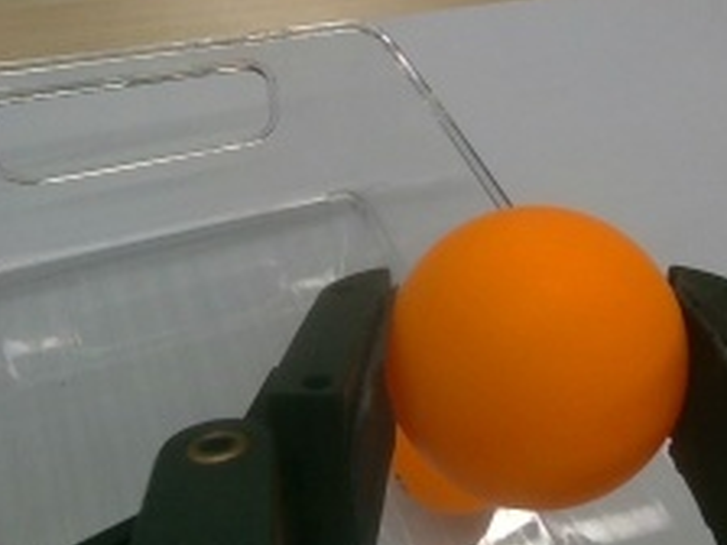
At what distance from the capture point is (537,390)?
0.069 meters

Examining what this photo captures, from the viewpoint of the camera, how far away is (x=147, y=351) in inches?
9.43

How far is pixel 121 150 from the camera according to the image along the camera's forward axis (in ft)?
0.974

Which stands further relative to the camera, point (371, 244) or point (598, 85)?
point (598, 85)

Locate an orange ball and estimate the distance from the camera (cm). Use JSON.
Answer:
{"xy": [537, 358], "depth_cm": 6.8}

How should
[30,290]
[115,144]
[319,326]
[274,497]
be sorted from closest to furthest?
[274,497] → [319,326] → [30,290] → [115,144]

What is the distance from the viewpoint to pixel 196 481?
64mm

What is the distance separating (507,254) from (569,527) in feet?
0.532

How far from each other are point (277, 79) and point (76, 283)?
98mm

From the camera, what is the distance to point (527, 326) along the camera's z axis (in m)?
0.068

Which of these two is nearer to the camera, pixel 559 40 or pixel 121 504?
pixel 121 504

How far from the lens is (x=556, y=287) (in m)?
0.069

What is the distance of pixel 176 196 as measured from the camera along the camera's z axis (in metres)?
0.275

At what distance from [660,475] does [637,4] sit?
0.301m

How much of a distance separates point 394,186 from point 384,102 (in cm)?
5.8

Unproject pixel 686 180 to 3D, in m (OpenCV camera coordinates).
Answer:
(0.150, -0.043, 0.310)

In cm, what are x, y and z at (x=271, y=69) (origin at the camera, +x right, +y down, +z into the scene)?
(-2.9, -6.5, 23.2)

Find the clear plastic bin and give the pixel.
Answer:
(98, 102)

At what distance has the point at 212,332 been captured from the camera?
0.805 ft
